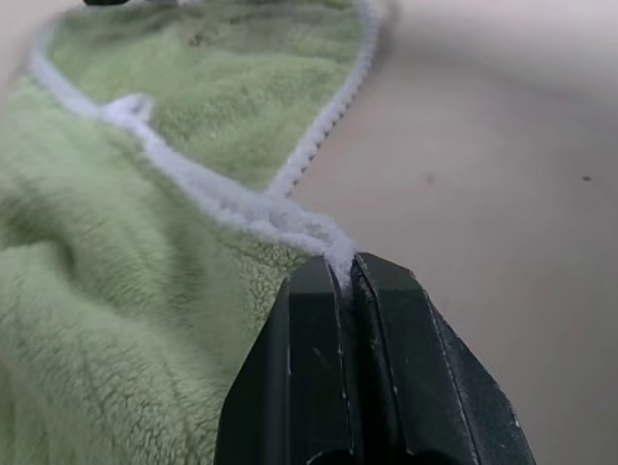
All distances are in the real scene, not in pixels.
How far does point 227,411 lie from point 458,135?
0.213 m

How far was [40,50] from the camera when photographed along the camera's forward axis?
1.154 ft

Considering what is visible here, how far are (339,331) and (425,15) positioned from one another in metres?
0.322

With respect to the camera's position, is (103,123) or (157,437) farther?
(103,123)

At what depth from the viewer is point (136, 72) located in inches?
12.45

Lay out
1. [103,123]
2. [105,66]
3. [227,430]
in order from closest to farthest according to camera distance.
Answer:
[227,430], [103,123], [105,66]

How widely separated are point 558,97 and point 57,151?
0.738 ft

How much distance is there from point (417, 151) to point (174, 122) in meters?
0.112

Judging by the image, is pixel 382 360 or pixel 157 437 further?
pixel 157 437

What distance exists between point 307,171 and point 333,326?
0.175m

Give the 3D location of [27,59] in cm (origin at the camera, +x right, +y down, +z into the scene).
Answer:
(-17.6, -10.8, 35.0)

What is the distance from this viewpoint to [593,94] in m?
0.271

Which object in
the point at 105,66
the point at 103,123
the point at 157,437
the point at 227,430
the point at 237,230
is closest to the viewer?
the point at 227,430

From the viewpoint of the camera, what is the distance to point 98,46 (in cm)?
35.3

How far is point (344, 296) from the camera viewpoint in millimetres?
84

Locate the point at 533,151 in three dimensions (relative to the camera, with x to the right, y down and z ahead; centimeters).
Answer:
(9.3, -3.4, 24.1)

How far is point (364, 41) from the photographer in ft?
1.057

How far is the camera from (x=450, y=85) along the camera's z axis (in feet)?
0.941

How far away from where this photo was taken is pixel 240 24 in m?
0.355

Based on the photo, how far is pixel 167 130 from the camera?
0.861ft

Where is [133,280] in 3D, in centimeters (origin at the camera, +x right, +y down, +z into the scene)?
(-4.4, 1.2, 14.2)

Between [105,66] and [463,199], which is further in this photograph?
[105,66]
